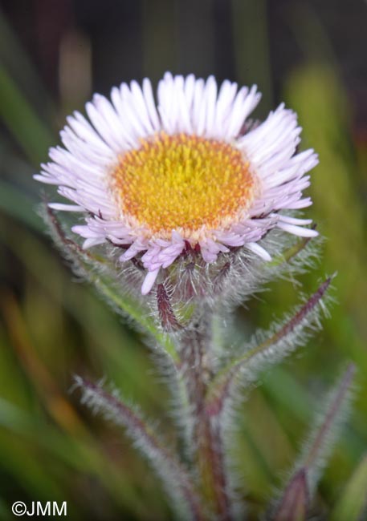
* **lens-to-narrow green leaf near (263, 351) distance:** 0.087 metres
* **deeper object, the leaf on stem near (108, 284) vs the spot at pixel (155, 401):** the spot at pixel (155, 401)
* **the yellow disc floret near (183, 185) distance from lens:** 0.089 metres
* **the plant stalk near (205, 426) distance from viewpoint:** 0.094 metres
